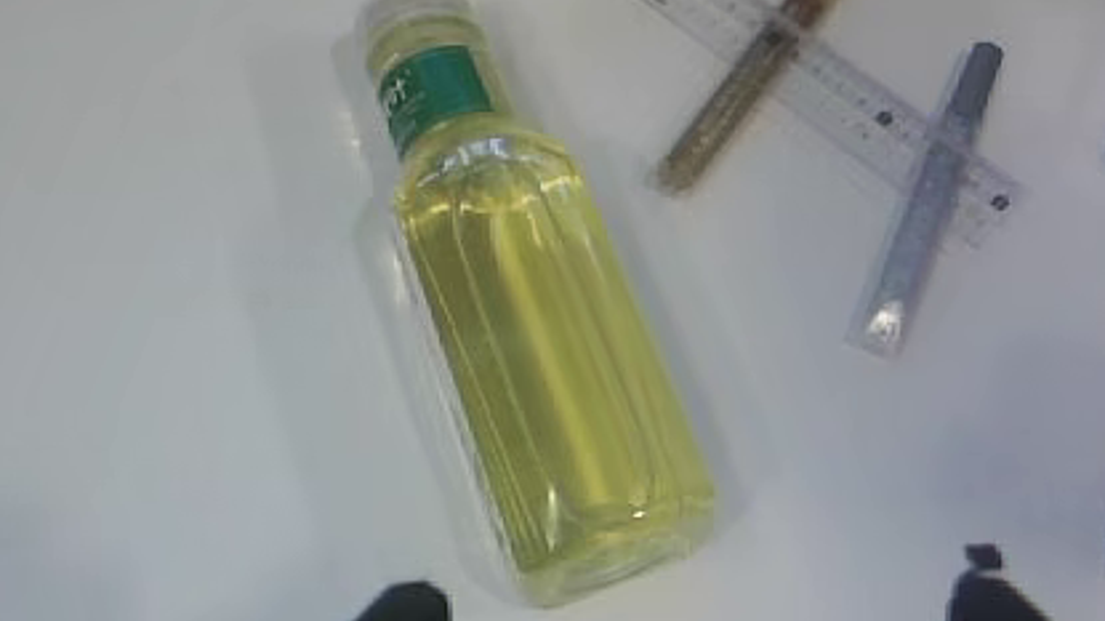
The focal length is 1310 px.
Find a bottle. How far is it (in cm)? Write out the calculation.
Position in the image: (584, 454)
Edge pixels: (428, 313), (609, 243)
Apparent span = √((609 − 428)² + (313 − 243)²) = 194 px
Actual span ≈ 5.7 cm
Distance from the camera = focal length × actual span / apparent span = 1310 × 5.7 / 194 = 38.5 cm
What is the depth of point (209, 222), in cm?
44.2
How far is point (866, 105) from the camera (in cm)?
47.2
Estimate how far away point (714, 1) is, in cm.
49.0
